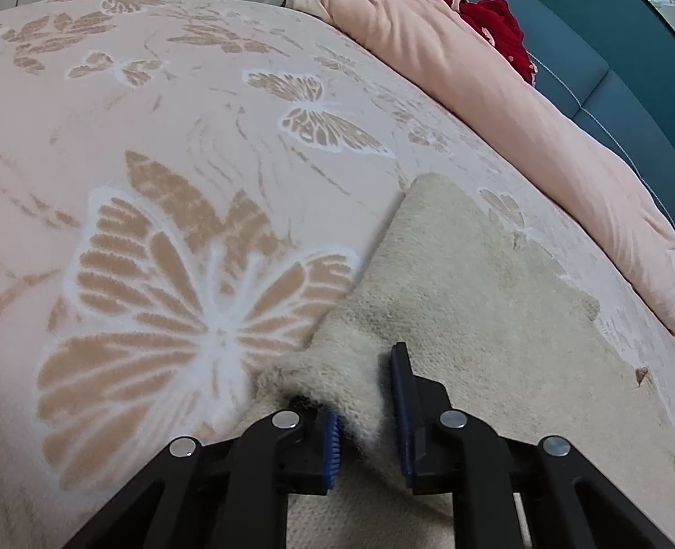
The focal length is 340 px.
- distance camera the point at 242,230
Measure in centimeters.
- approximately 13.0 centimeters
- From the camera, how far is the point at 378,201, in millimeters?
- approximately 200 millimeters
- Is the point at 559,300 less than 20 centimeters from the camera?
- no
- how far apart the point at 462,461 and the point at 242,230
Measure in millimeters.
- approximately 110 millimeters
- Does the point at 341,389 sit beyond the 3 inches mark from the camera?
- yes
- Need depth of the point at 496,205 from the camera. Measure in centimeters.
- approximately 33.5 centimeters
